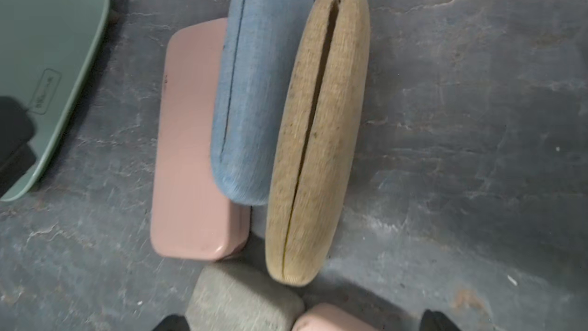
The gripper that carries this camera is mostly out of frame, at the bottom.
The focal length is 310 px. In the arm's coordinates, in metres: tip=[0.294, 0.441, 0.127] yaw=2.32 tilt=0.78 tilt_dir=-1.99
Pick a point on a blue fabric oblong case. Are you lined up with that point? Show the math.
Blue fabric oblong case: at (259, 80)
Spot straight below the gripper: (370, 281)
Offset right in the picture ≈ -0.047 m
Offset up in the picture ≈ 0.105 m
Picture right, in the arm's axes = (cos(yaw), sin(yaw)) = (cos(2.32), sin(2.32)) = (-0.681, 0.732)
Picture up, in the arm's axes = (-sin(yaw), cos(yaw)) = (-0.732, -0.681)
Move = offset right · picture right + offset up · picture up = -0.047 · (-0.681, 0.732) + 0.105 · (-0.732, -0.681) = (-0.045, -0.106) m
Target = tip + move = (0.294, 0.441) + (-0.045, -0.106) = (0.249, 0.335) m
Distance to move = √((-0.045)² + (-0.106)²) = 0.115 m
Lined up (within 0.02 m)? 0.115 ≥ 0.02, so no
